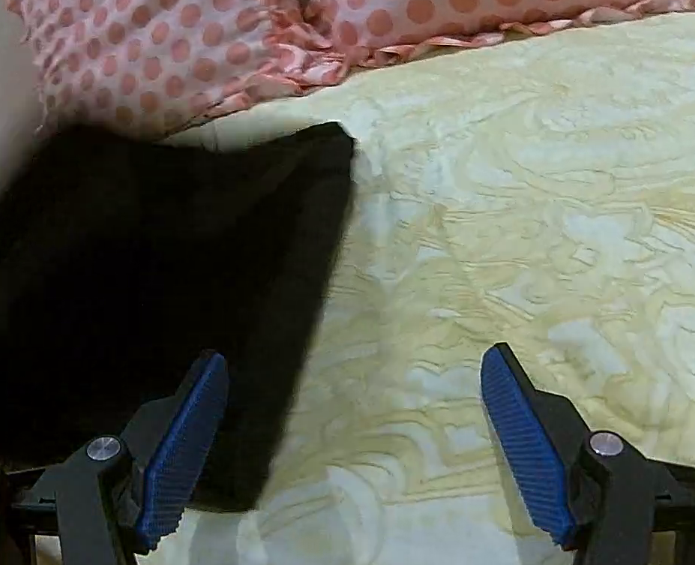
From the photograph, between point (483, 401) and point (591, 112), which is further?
point (591, 112)

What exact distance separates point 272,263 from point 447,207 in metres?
0.08

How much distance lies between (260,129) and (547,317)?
13.00 inches

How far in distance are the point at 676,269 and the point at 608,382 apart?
0.167ft

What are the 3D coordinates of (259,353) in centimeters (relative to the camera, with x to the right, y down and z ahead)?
(-3.1, 2.5, 15.9)

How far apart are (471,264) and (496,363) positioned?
6.2cm

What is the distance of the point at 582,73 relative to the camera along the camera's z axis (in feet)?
0.83

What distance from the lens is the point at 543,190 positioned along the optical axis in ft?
0.59

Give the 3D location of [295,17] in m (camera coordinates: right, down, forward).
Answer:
(-0.064, -0.310, 0.481)

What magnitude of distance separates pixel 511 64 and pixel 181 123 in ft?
1.26

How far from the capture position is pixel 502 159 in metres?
0.21

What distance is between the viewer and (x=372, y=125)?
301 millimetres

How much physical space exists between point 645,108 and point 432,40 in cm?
25.3

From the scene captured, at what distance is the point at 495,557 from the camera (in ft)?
0.29

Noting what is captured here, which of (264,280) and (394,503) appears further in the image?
(264,280)

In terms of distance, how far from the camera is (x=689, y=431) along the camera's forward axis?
0.09 m

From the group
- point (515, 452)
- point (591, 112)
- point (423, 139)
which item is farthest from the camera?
point (423, 139)

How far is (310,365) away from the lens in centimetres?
15.8

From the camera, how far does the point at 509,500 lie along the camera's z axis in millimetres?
98

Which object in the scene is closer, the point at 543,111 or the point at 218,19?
the point at 543,111

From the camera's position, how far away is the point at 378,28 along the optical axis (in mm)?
409

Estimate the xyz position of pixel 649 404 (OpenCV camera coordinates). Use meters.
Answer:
(0.078, 0.034, 0.099)

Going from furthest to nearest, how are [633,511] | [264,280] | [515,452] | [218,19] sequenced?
[218,19] > [264,280] > [515,452] > [633,511]
